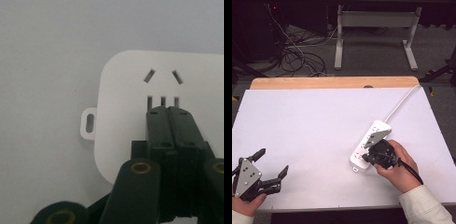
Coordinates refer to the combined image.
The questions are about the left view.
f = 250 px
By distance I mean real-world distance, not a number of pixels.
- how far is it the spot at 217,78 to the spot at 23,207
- I get 12.0 cm.
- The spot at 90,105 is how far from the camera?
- Close to 15.1 cm.
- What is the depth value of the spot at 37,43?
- About 16.4 cm.
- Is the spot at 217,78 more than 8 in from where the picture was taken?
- no
